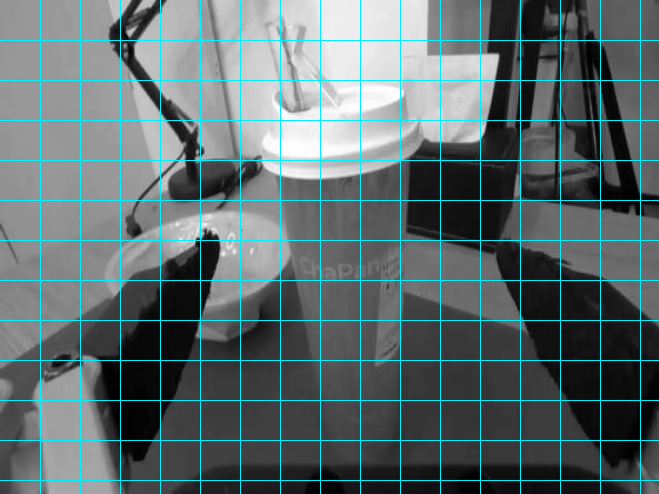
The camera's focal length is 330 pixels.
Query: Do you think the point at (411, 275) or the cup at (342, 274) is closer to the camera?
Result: The cup at (342, 274).
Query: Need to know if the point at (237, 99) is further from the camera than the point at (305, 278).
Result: Yes.
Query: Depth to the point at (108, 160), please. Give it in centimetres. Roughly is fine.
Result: Roughly 102 centimeters.
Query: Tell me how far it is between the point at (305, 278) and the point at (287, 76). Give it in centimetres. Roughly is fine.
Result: Roughly 9 centimeters.
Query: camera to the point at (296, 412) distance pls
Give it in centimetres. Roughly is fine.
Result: Roughly 28 centimeters.
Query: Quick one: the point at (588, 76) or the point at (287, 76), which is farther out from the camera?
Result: The point at (588, 76).
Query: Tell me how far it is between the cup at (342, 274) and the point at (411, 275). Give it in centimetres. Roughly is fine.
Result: Roughly 25 centimeters.
